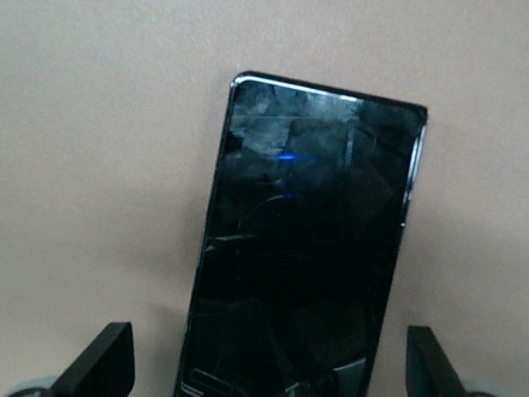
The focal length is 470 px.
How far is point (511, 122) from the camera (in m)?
0.176
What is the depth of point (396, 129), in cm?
16.9
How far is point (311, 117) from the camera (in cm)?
16.9
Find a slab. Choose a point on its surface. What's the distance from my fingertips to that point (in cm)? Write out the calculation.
Where the fingertips would meet: pixel (274, 337), depth: about 16.4 cm
Slab: pixel (298, 262), depth: about 17.2 cm
Ahead = object depth - fingertip depth = 17.2 - 16.4 = 0.8 cm
Right of the fingertips: about 0.9 cm
Down from the fingertips: about -2.5 cm
Straight-line distance = sqrt(ahead^2 + right^2 + down^2) = sqrt(0.8^2 + 0.9^2 + (-2.5)^2) = 2.8 cm
